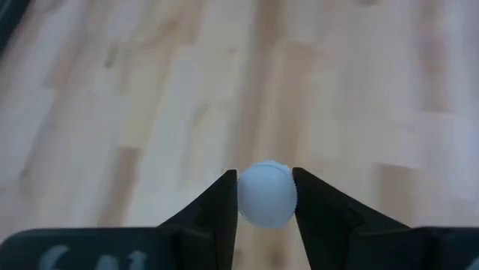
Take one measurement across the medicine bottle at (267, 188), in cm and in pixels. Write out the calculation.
Actual span: about 2.7 cm
Endpoints: (267, 161), (267, 227)
Span in the image = 227 - 161 = 66 px
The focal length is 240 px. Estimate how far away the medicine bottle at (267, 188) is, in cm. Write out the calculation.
Distance from the camera = focal length * actual span / span in the image = 240 * 2.7 / 66 = 9.8 cm
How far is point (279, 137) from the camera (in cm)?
28.0
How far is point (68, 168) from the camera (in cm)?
27.3
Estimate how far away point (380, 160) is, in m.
0.270
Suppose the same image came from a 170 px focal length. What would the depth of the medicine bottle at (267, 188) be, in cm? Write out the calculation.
Distance from the camera = focal length * actual span / span in the image = 170 * 2.7 / 66 = 7.0 cm
